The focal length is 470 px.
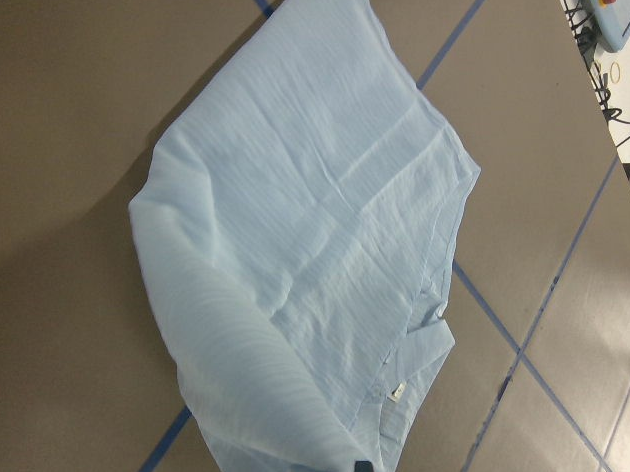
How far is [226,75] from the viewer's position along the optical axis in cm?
37.0

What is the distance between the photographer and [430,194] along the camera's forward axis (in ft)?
1.708

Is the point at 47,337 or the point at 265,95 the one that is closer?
the point at 47,337

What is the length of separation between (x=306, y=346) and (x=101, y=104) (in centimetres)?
26.8

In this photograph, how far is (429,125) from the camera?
20.22 inches

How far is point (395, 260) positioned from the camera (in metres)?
0.497

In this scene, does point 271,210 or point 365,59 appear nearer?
point 271,210

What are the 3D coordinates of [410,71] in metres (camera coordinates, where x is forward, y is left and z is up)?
(0.493, -0.101, 0.174)

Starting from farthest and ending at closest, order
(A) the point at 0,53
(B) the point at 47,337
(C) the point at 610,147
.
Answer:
(C) the point at 610,147 > (B) the point at 47,337 > (A) the point at 0,53

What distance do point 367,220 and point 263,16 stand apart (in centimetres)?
20.9

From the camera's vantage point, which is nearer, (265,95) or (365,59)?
(265,95)

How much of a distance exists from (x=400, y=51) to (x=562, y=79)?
0.331m

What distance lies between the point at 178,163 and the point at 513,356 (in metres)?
0.540

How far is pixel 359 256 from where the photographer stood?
47.0 centimetres

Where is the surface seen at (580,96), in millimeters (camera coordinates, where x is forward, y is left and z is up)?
(707, -404, 213)

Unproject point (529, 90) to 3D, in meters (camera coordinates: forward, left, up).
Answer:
(0.625, -0.288, 0.196)

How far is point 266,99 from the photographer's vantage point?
392mm

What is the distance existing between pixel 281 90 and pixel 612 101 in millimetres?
897

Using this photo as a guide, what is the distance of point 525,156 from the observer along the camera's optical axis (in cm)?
63.4

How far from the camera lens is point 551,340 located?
0.717 metres

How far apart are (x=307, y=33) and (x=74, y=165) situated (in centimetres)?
22.5

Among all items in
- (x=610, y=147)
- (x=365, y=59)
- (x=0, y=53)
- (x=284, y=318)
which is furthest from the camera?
(x=610, y=147)

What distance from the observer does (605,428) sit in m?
0.868
